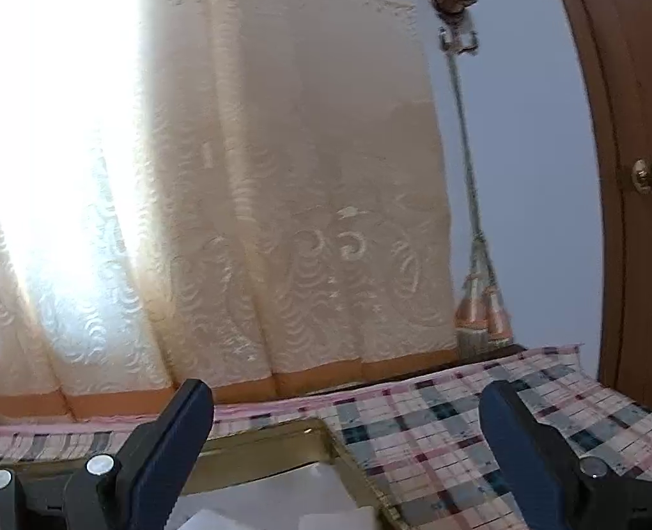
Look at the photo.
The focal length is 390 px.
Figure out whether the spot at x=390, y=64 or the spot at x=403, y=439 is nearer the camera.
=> The spot at x=403, y=439.
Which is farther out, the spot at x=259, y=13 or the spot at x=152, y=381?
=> The spot at x=152, y=381.
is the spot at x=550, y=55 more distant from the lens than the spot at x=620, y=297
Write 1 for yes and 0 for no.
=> 0
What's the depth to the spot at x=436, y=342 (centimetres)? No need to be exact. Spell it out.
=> Forty-two centimetres.
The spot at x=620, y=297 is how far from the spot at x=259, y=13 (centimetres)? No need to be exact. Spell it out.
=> Sixty-nine centimetres.
